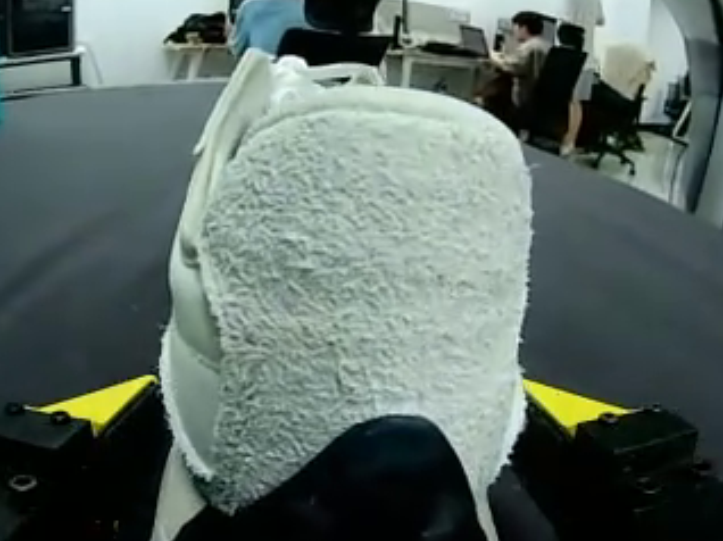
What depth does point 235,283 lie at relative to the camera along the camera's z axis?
0.066 meters

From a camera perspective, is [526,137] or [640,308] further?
[526,137]

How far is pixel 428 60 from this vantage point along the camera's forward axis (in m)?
3.061

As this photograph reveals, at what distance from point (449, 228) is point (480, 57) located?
3.693 metres

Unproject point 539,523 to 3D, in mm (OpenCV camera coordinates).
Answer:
(55, 79, 126)

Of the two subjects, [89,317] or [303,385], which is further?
[89,317]

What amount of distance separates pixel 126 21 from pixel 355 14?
5.720ft

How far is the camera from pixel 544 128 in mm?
3176

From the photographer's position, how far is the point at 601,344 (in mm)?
215

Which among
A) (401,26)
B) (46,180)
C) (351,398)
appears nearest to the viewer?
(351,398)

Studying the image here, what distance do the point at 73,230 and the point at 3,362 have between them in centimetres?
12.9

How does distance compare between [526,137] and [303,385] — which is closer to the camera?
[303,385]

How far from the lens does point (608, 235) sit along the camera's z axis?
343 mm

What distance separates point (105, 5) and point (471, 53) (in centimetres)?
259.3

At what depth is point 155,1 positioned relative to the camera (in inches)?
94.39

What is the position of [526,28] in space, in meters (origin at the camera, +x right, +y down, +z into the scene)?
(1.241, -1.733, 3.058)

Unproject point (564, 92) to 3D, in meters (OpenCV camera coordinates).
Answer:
(1.465, -1.219, 3.025)

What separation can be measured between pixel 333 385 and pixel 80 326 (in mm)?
170

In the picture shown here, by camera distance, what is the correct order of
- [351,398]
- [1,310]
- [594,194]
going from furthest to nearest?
1. [594,194]
2. [1,310]
3. [351,398]

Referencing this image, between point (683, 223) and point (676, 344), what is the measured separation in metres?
0.235

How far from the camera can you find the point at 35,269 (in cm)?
21.6

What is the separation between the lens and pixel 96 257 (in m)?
0.237

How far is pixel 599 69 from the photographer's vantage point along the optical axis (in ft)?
11.611
